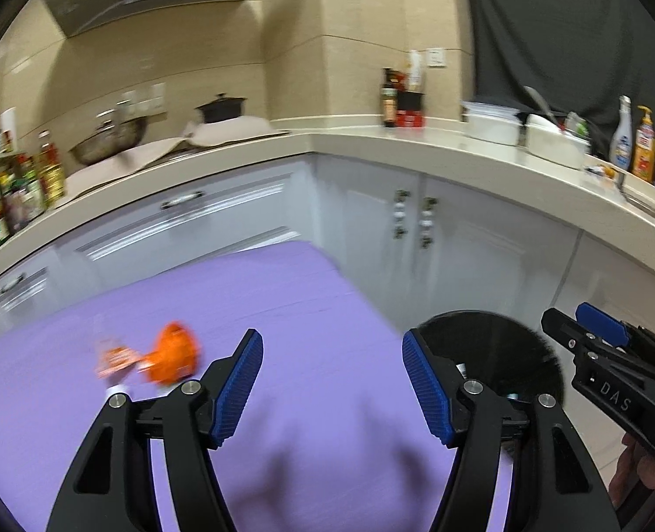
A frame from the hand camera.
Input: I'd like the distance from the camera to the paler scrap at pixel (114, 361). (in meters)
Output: 0.19 m.
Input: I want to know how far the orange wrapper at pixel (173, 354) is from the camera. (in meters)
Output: 0.18 m.
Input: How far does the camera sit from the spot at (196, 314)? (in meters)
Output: 0.27 m.
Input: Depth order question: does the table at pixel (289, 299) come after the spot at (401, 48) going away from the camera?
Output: No.
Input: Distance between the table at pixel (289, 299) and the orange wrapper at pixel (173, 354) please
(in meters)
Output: 0.14 m.
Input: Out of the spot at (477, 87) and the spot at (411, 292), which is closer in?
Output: The spot at (411, 292).
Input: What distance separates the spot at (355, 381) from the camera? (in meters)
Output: 0.20 m.
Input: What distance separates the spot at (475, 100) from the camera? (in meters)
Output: 0.79 m.
